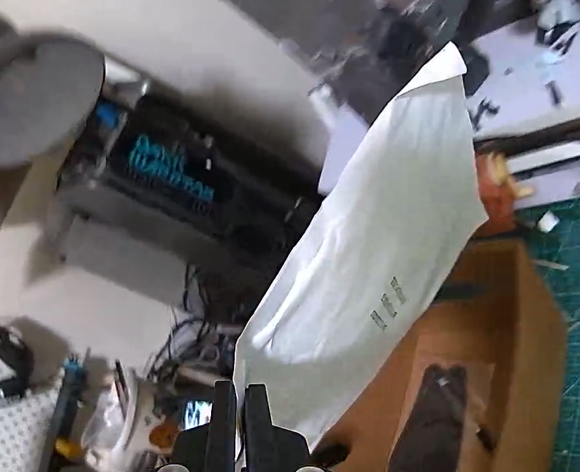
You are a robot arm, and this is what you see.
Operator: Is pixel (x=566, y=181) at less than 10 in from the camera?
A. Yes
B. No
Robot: B
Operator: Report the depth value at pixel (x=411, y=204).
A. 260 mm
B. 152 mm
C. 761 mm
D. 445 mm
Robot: B
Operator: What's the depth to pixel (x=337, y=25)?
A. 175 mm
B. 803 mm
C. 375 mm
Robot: C
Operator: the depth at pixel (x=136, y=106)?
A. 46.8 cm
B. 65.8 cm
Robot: A
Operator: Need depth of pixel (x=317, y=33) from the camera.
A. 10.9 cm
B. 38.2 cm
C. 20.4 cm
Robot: B
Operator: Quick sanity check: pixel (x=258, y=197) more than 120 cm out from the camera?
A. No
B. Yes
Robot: A
